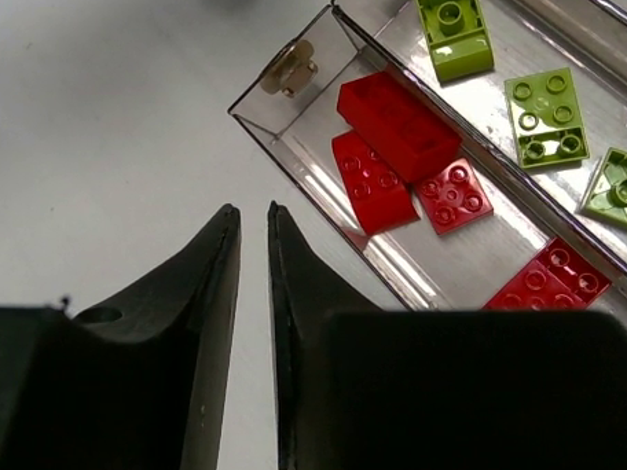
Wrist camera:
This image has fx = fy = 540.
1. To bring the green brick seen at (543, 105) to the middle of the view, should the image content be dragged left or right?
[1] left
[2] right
1
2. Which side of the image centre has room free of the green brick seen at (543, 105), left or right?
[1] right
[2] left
2
